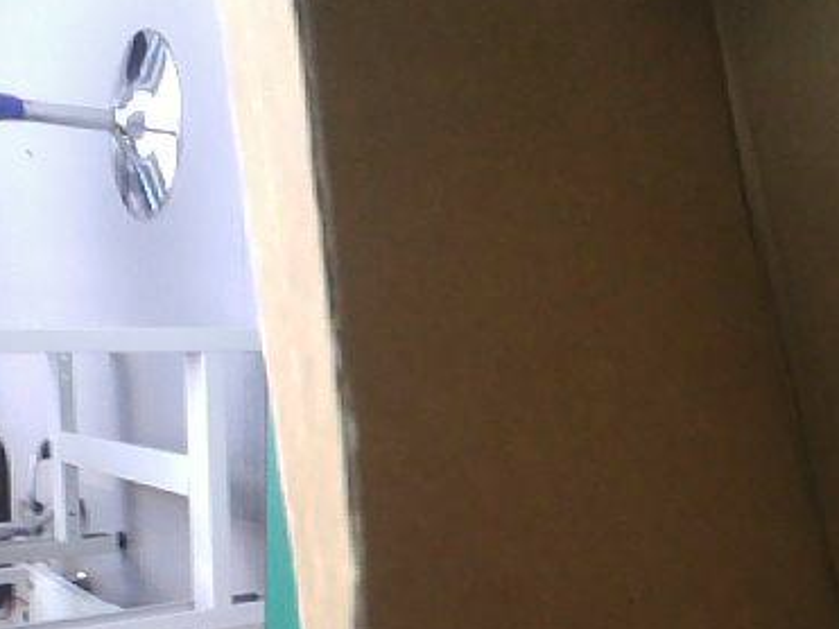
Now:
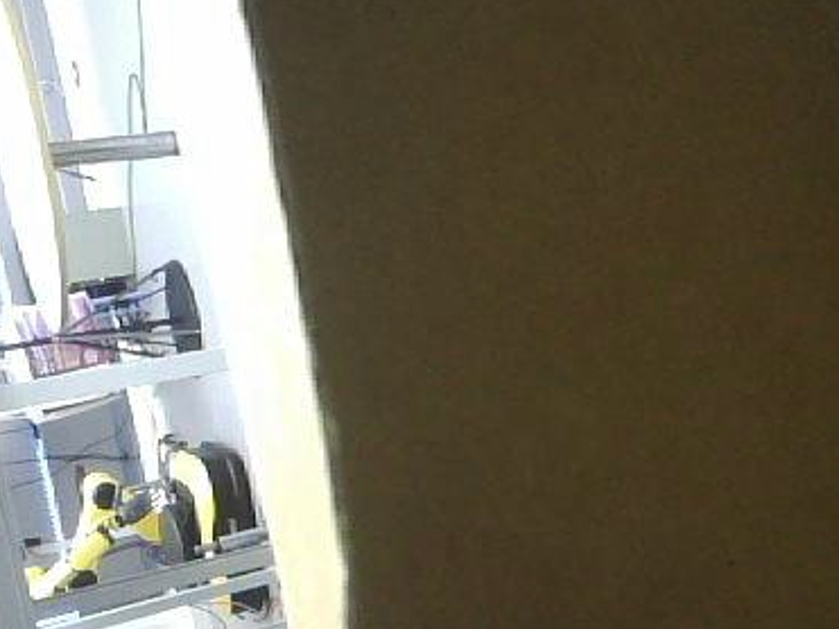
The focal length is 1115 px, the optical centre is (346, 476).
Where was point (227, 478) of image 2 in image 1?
out of view
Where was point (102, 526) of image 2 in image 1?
out of view
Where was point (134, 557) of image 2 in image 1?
out of view
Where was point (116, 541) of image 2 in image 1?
out of view
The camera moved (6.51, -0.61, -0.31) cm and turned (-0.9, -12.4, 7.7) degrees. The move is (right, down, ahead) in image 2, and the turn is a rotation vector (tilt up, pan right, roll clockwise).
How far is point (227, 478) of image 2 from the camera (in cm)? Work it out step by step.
In image 1: out of view, so can't triangulate
Estimated depth: about 555.4 cm
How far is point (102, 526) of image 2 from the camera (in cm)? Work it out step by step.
In image 1: out of view, so can't triangulate
Estimated depth: about 570.2 cm
